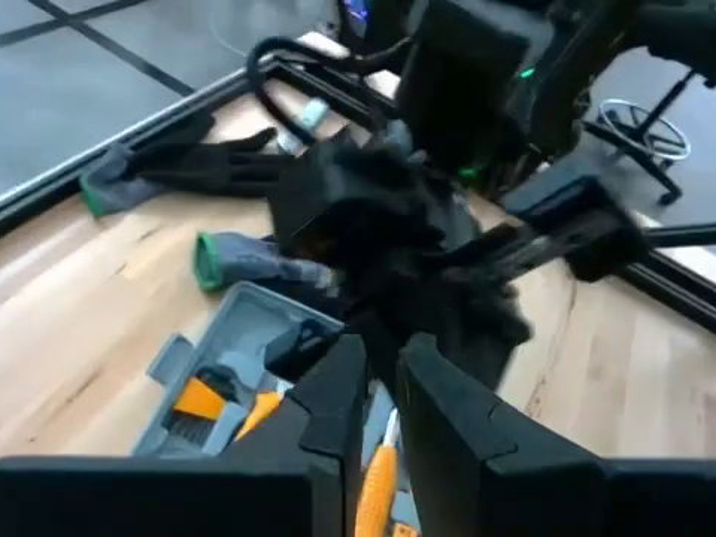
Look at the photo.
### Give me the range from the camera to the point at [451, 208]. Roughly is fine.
I'd estimate 24 centimetres.

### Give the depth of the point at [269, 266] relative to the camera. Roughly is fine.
Looks like 46 centimetres.

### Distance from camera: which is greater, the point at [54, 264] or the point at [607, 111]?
The point at [607, 111] is the farther one.

